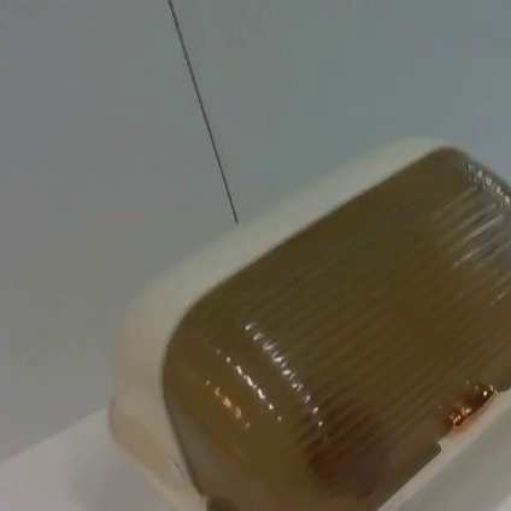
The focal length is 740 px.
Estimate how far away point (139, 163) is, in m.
0.663
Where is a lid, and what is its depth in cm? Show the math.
Location: (321, 373)
Edges: (289, 238), (434, 456)
Size in the image = √((434 − 289)² + (456 − 238)²) = 262 px
Real size ≈ 16.8 cm
Distance = focal length × real size ÷ size in the image = 740 × 16.8 ÷ 262 = 47.5 cm
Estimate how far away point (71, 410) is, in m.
0.737
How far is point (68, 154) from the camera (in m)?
0.622
